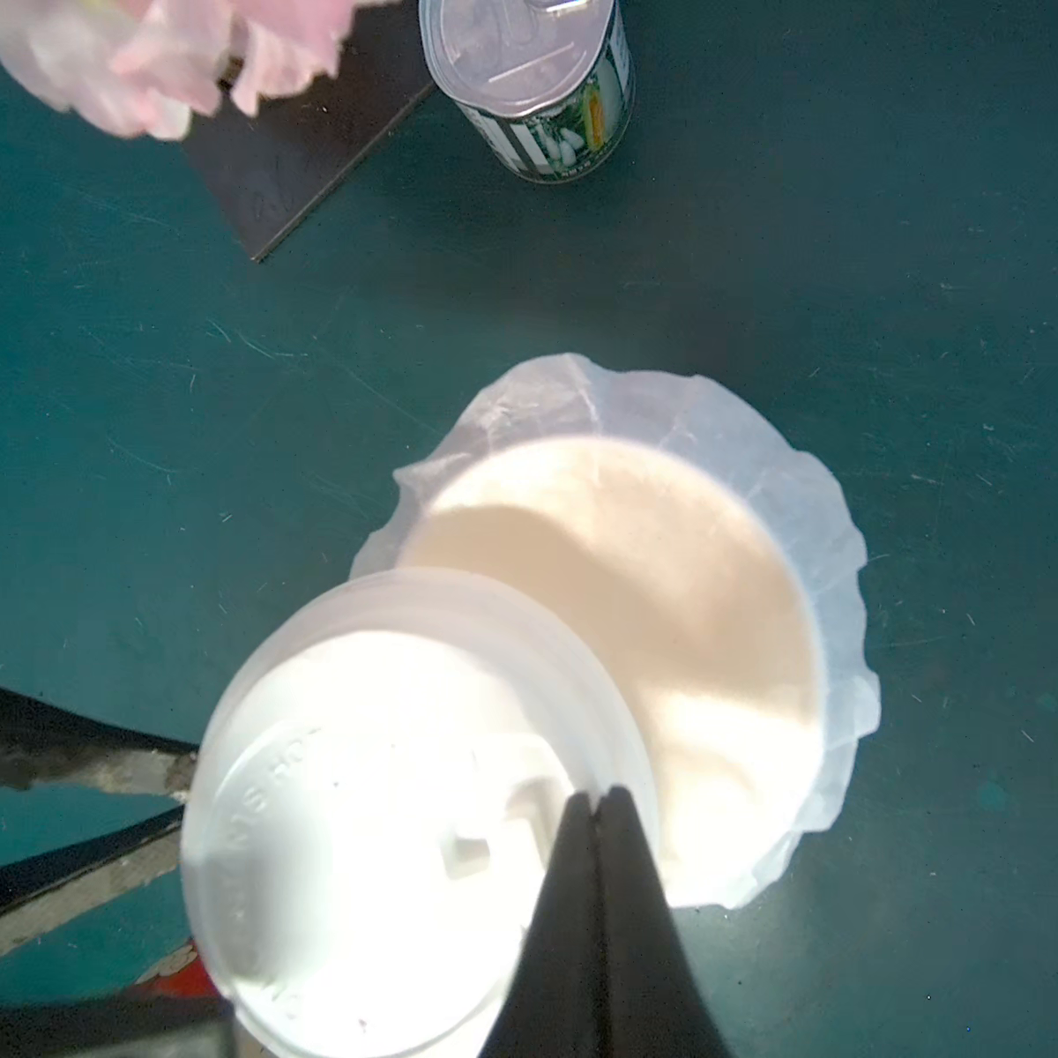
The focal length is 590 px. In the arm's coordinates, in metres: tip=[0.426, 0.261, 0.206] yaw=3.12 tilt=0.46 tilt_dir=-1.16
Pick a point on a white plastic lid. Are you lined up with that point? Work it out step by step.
White plastic lid: pixel (394, 894)
Going straight down, the gripper lands at: (670, 601)
Error right in the picture ≈ -0.026 m
Error up in the picture ≈ -0.003 m
Picture right, in the arm's axes = (cos(yaw), sin(yaw)) = (cos(3.12), sin(3.12)) = (-1.000, 0.022)
Picture up, in the arm's axes = (-sin(yaw), cos(yaw)) = (-0.022, -1.000)
Move = error right × picture right + error up × picture up = -0.026 × (-1.000, 0.022) + (-0.003) × (-0.022, -1.000) = (0.026, 0.002) m
New position = tip + move = (0.426, 0.261) + (0.026, 0.002) = (0.452, 0.263) m
Length of the move = √(0.026² + 0.002²) = 0.026 m
Lined up (within 0.02 m)? 0.026 ≥ 0.02, so no
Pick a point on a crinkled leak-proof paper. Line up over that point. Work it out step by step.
Crinkled leak-proof paper: pixel (559, 398)
Going straight down, the gripper lands at: (670, 601)
Error right in the picture ≈ -0.010 m
Error up in the picture ≈ 0.069 m
Picture right, in the arm's axes = (cos(yaw), sin(yaw)) = (cos(3.12), sin(3.12)) = (-1.000, 0.022)
Picture up, in the arm's axes = (-sin(yaw), cos(yaw)) = (-0.022, -1.000)
Move = error right × picture right + error up × picture up = -0.010 × (-1.000, 0.022) + 0.069 × (-0.022, -1.000) = (0.008, -0.069) m
New position = tip + move = (0.426, 0.261) + (0.008, -0.069) = (0.434, 0.192) m
Length of the move = √(0.008² + (-0.069)²) = 0.069 m
Lined up to begin with (within 0.02 m)? 0.069 ≥ 0.02, so no
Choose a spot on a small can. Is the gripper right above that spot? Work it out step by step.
Small can: pixel (529, 63)
Going straight down, the gripper lands at: (670, 601)
Error right in the picture ≈ -0.052 m
Error up in the picture ≈ 0.200 m
Picture right, in the arm's axes = (cos(yaw), sin(yaw)) = (cos(3.12), sin(3.12)) = (-1.000, 0.022)
Picture up, in the arm's axes = (-sin(yaw), cos(yaw)) = (-0.022, -1.000)
Move = error right × picture right + error up × picture up = -0.052 × (-1.000, 0.022) + 0.200 × (-0.022, -1.000) = (0.048, -0.201) m
New position = tip + move = (0.426, 0.261) + (0.048, -0.201) = (0.474, 0.060) m
Length of the move = √(0.048² + (-0.201)²) = 0.207 m
Lined up (within 0.02 m)? 0.207 ≥ 0.02, so no
